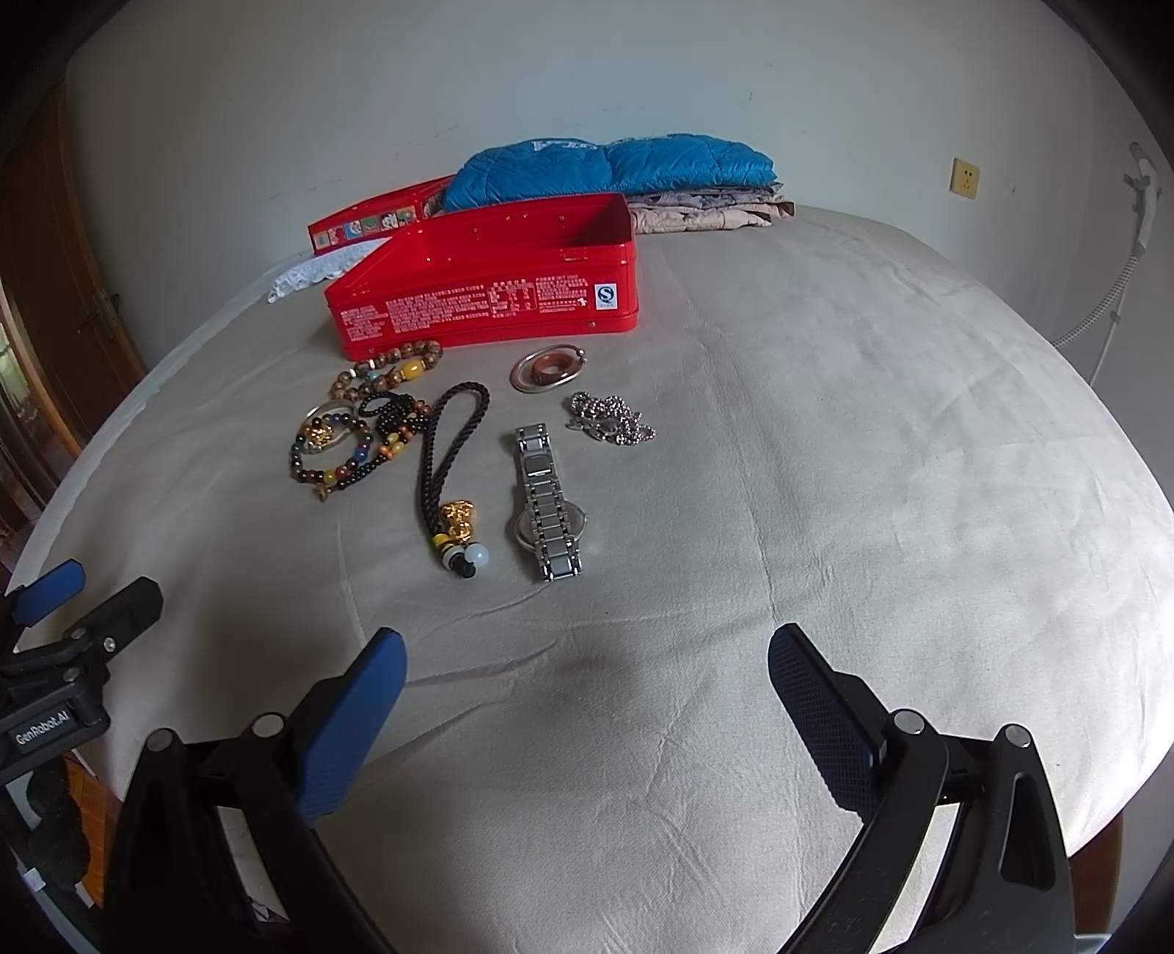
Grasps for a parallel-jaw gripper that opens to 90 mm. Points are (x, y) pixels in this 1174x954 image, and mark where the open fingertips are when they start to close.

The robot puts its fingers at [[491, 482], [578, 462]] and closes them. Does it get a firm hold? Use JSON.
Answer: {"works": false, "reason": "slips"}

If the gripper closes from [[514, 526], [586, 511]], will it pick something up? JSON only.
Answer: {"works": true}

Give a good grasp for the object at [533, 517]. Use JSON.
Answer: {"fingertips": [[504, 543], [601, 516]]}

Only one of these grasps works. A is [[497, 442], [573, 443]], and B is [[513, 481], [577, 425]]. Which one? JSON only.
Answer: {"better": "A", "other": "slips"}

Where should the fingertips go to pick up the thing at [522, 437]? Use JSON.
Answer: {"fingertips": [[499, 451], [569, 437]]}

